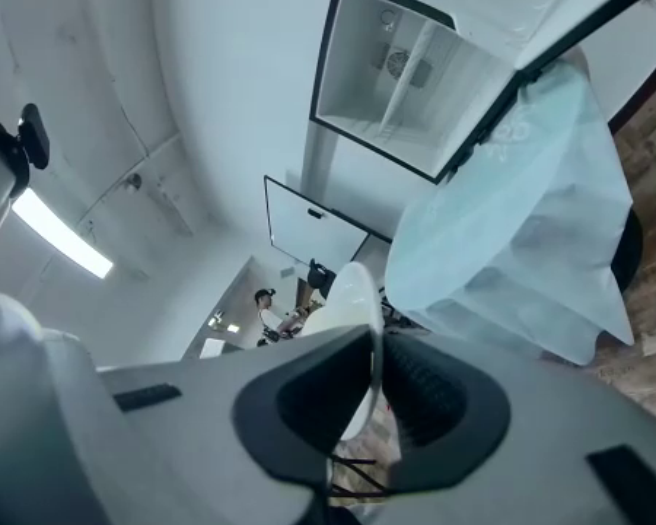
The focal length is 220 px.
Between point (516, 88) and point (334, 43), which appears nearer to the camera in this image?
point (516, 88)

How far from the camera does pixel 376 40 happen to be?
0.426 metres

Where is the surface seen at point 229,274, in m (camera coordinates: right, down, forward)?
(-1.270, 0.183, 2.875)

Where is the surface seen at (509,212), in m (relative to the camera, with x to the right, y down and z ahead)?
(0.252, -0.062, 0.237)

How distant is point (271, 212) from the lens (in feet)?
5.889

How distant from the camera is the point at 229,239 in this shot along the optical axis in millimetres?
2982

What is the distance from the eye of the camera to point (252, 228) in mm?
2697

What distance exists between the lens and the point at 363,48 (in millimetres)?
455

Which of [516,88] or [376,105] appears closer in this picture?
[516,88]

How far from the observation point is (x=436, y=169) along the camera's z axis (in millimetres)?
533

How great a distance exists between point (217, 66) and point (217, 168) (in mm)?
1038

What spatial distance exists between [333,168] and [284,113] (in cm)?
47.9

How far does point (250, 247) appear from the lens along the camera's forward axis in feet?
9.866

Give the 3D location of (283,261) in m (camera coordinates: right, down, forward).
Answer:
(-0.599, -0.003, 3.044)

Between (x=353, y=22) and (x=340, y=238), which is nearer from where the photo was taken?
(x=353, y=22)

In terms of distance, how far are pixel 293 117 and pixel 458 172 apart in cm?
108.2

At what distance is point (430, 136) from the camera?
601 mm

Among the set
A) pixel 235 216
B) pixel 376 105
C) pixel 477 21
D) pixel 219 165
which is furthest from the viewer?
pixel 235 216

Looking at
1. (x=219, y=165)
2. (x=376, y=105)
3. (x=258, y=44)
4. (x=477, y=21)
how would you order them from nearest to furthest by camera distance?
(x=477, y=21)
(x=376, y=105)
(x=258, y=44)
(x=219, y=165)

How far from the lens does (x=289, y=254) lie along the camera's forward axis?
238.7 centimetres

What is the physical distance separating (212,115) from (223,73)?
422 millimetres

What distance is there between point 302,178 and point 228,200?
1.269m

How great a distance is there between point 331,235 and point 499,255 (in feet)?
4.802
